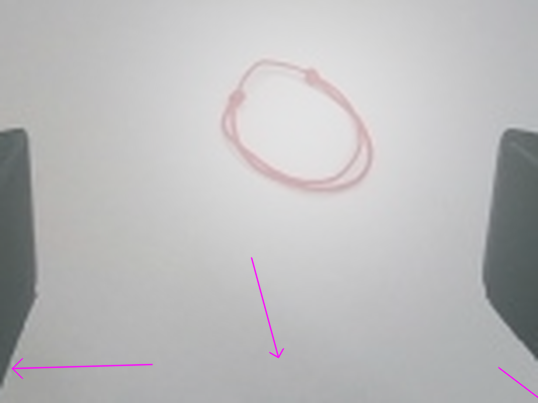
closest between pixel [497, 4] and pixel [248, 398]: pixel [248, 398]
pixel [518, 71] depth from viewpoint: 31.9cm
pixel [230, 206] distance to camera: 20.8cm
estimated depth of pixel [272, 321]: 18.5cm
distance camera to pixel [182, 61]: 24.9cm
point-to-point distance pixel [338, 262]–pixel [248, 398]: 5.2cm
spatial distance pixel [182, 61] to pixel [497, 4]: 18.2cm
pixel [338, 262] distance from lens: 20.7cm
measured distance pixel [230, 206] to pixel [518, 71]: 16.8cm
